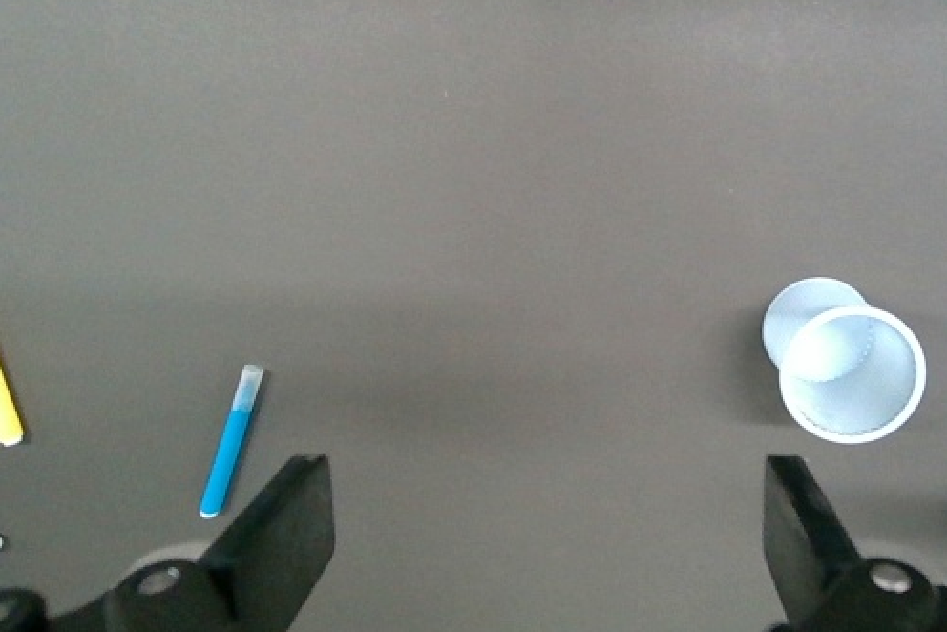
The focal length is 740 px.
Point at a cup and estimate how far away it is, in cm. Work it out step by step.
Position in the image: (850, 361)
Endpoints: (766, 316), (911, 413)
Span in pixels = √((911 − 766)² + (413 − 316)²) = 174 px
Real span ≈ 12.0 cm
Distance = focal length × real span ÷ span in pixels = 740 × 12.0 ÷ 174 = 51.0 cm
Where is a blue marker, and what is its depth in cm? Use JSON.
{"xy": [247, 390], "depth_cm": 58.0}
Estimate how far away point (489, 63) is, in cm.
54.0
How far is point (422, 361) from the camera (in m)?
0.575
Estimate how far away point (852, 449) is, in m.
0.570
